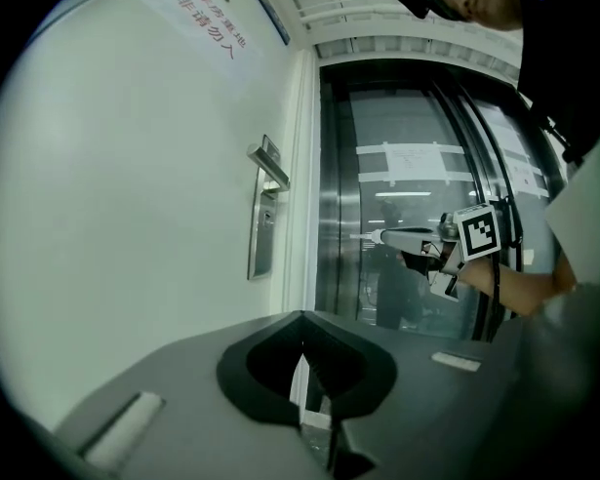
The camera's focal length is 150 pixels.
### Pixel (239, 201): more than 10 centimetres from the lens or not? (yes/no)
yes

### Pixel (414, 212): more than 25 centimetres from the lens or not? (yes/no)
yes

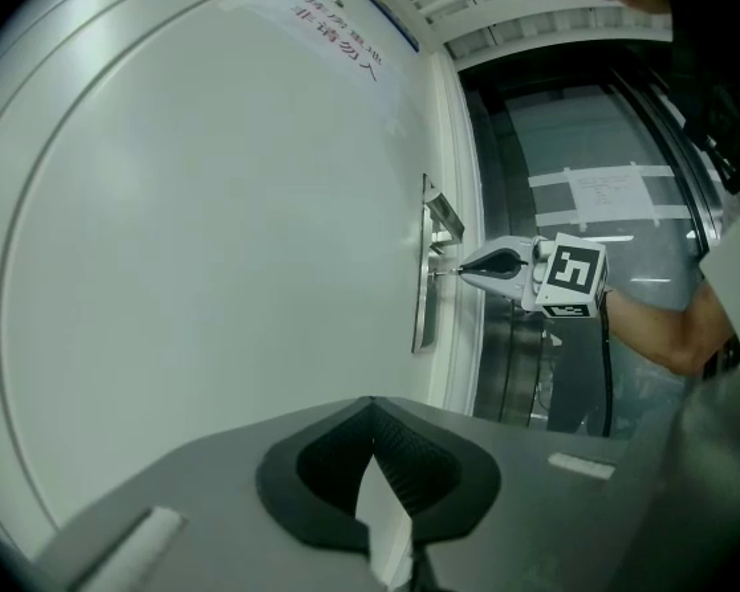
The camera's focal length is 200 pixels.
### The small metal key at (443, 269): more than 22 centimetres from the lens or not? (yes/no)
yes

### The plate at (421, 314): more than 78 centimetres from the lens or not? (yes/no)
no

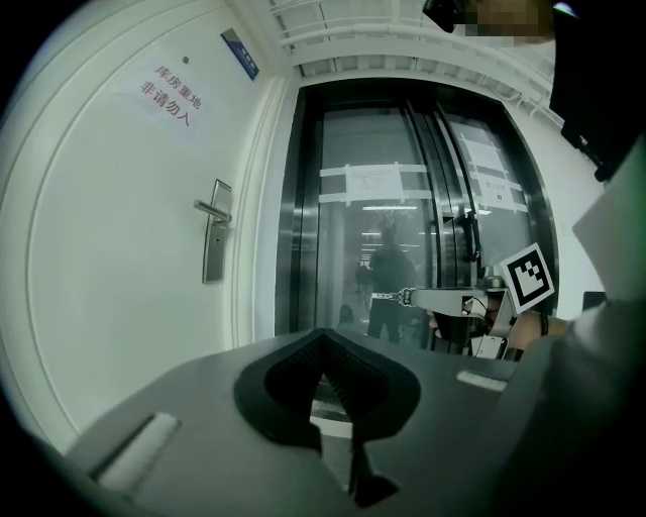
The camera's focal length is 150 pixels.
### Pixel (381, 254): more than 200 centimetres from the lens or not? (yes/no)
no

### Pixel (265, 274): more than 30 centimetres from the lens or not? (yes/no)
yes

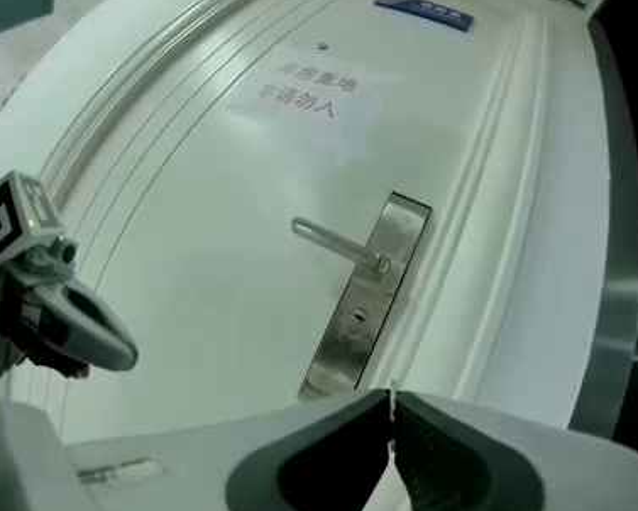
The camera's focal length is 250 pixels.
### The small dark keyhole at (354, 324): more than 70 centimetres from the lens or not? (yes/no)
no

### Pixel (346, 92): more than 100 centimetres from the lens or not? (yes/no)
no

